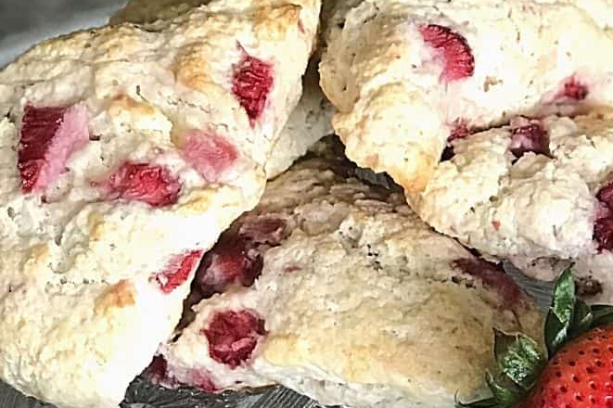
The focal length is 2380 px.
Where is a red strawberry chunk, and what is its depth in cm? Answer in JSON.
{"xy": [49, 144], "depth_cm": 50.6}
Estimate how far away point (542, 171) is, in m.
0.52
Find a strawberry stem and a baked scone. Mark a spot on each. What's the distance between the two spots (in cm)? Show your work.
Strawberry stem: pixel (531, 359), depth ≈ 48.7 cm
Baked scone: pixel (344, 301), depth ≈ 51.1 cm
Difference in the image plane ≈ 4.1 cm
Depth difference = 51.1 - 48.7 = 2.4 cm
Straight-line distance = √(difference in the image plane² + depth difference²) = √(4.1² + 2.4²) = 4.8 cm
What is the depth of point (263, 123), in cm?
52.0
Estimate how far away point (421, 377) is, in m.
0.50
